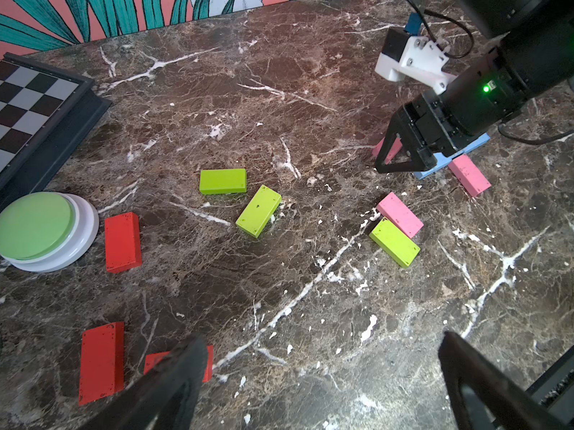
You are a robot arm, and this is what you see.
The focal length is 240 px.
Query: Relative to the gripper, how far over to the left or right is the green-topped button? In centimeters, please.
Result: 30 centimetres left
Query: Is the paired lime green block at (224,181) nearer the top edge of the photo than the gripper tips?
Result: Yes
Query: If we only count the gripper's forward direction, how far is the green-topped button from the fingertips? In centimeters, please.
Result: Approximately 16 centimetres
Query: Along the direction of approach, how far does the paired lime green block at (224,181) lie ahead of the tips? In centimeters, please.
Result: Approximately 24 centimetres
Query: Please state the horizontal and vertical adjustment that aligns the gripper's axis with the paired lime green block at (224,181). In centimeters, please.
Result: 13 centimetres left; 3 centimetres down
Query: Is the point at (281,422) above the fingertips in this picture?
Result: No
